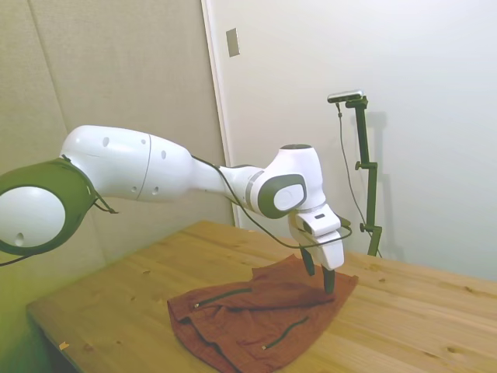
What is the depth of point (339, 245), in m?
0.613
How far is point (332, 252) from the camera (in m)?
0.610
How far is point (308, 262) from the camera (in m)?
0.768
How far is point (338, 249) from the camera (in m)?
0.613
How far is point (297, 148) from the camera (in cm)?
61.1
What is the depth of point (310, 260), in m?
0.769
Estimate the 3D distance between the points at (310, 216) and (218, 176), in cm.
20.9
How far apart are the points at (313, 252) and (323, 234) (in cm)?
9.1
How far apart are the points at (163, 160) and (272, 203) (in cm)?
22.2
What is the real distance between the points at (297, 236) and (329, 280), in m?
0.128
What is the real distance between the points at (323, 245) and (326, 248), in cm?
0.8
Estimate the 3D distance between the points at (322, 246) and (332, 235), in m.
0.032
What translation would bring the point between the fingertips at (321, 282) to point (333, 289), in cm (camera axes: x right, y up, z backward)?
1.5, -0.1, 4.7
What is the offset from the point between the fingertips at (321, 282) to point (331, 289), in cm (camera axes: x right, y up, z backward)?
0.9, 0.0, 5.0
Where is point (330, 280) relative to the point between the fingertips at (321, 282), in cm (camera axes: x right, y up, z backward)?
0.4, 2.3, 6.2
